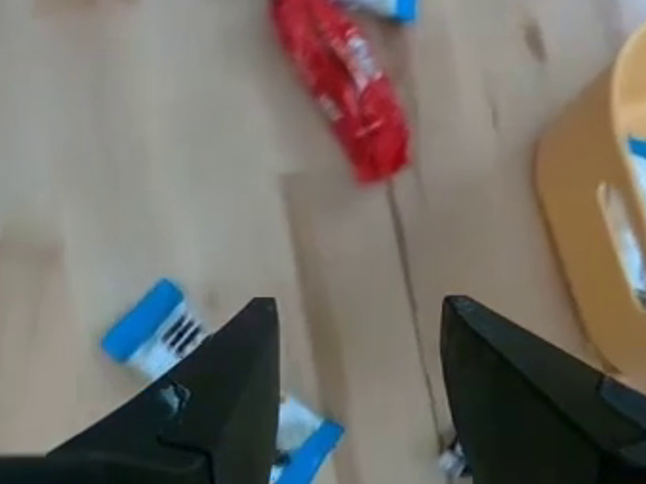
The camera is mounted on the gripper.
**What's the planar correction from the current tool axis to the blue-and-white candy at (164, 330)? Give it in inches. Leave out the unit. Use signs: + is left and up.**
[+2.7, -2.5]

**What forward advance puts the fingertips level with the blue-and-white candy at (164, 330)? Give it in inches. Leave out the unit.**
4.3

